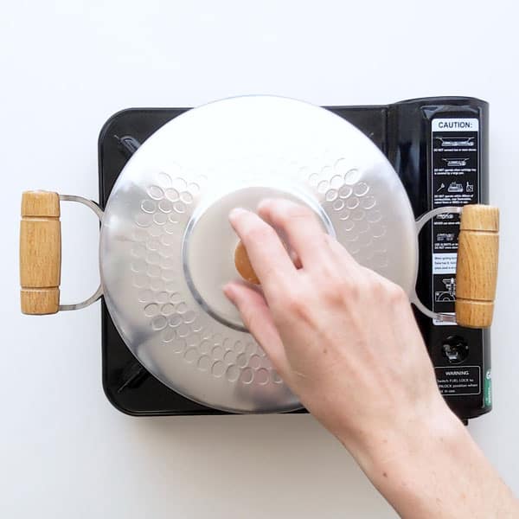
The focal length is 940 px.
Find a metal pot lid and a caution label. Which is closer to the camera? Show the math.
Metal pot lid: pixel (201, 239), depth ≈ 71.1 cm
Caution label: pixel (450, 194), depth ≈ 82.5 cm
Comparison: 71.1 < 82.5
Closer to the camera: metal pot lid
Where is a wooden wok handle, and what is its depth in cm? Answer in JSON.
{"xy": [477, 265], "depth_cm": 72.8}
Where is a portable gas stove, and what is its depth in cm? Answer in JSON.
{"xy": [427, 180], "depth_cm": 82.4}
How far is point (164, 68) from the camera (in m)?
0.88
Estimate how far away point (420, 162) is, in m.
0.82
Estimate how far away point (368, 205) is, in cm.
72.9
